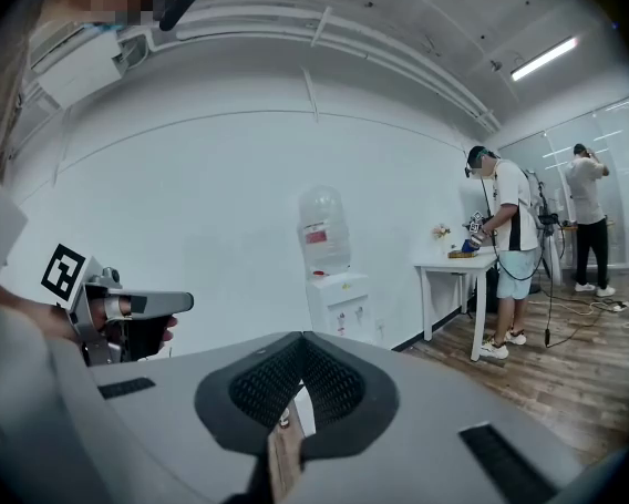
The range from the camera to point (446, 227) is 139.7 cm.
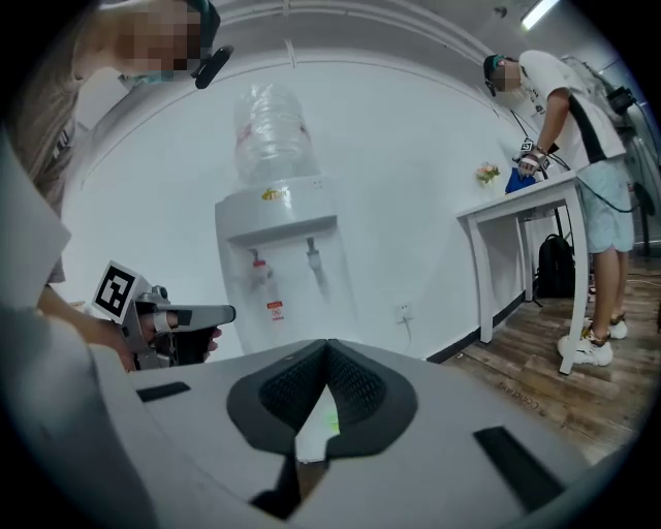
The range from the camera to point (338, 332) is 34.3 cm.
